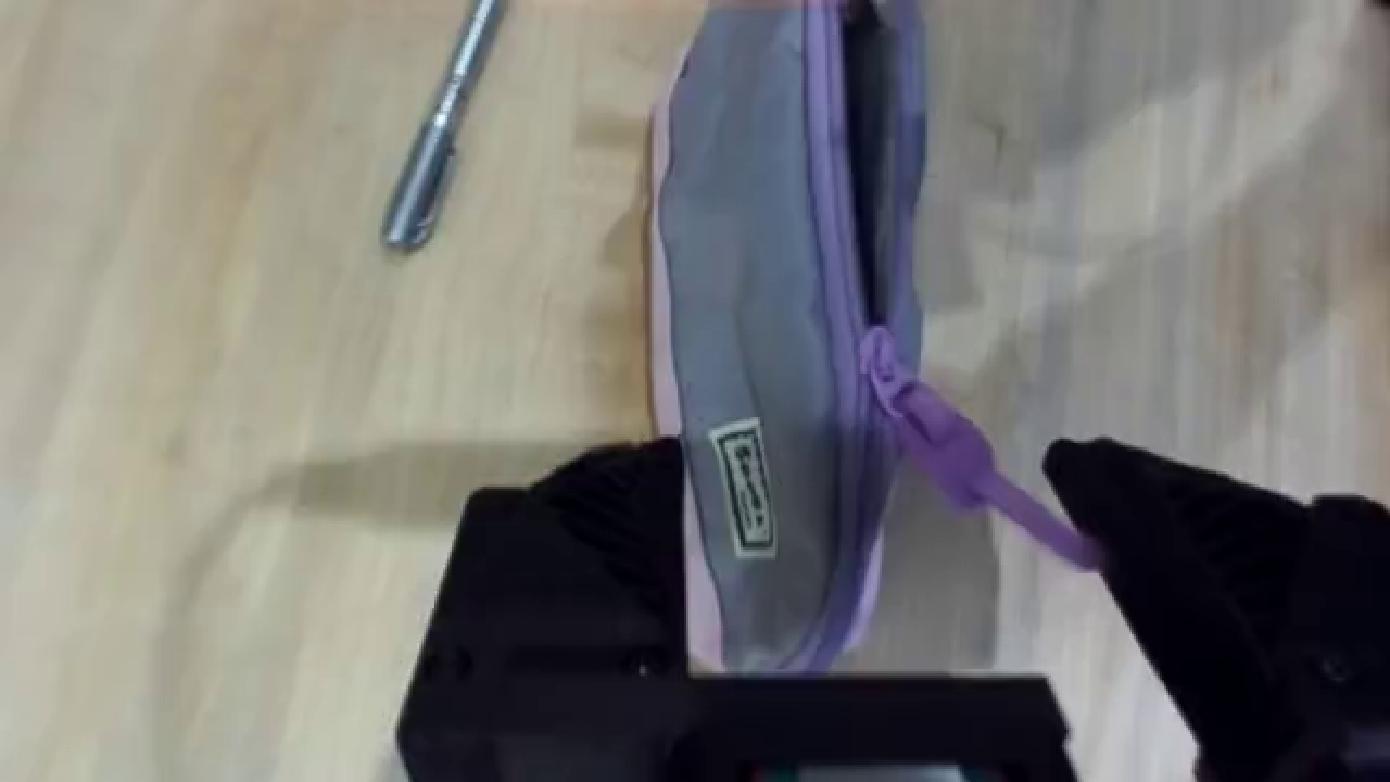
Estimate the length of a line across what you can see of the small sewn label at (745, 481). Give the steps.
Real size ≈ 3.7 cm
Endpoints: (734, 424), (760, 556)
Apparent size = √((760 - 734)² + (556 - 424)²) = 135 px
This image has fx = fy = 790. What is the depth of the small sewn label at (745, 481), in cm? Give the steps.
Depth = focal length × real size / apparent size = 790 × 3.7 / 135 = 21.7 cm
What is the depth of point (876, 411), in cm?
19.7
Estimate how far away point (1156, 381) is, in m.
0.315
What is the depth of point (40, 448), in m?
0.250
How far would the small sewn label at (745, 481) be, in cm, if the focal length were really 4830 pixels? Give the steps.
Depth = focal length × real size / apparent size = 4830 × 3.7 / 135 = 132.4 cm
